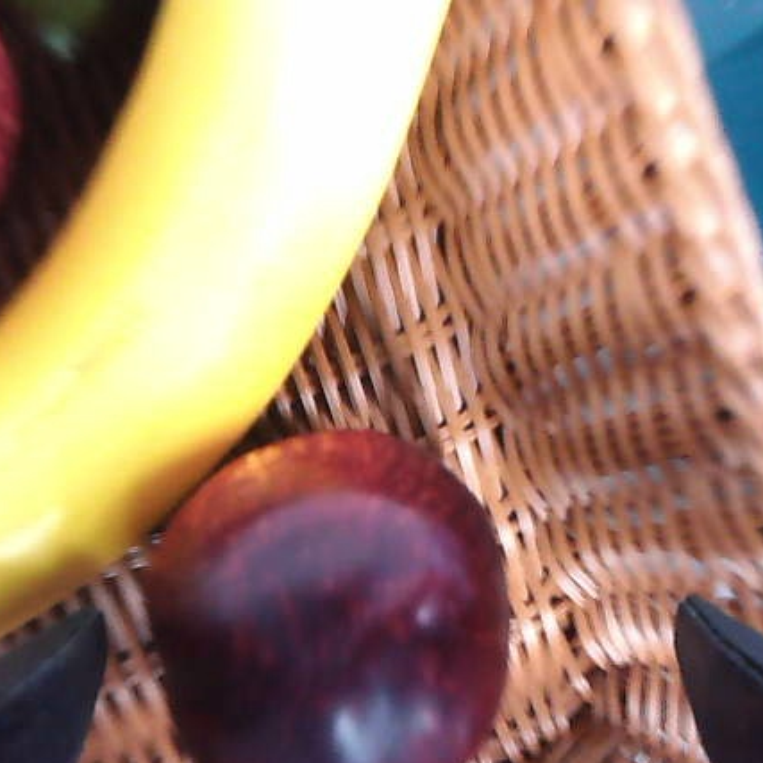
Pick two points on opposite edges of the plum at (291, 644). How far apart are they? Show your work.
True size ≈ 5.4 cm
Edge pixels: (163, 673), (508, 597)
Size in the image = √((508 − 163)² + (673 − 597)²) = 353 px
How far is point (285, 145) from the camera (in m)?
0.118
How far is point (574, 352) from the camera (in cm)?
15.2
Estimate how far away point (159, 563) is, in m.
0.121
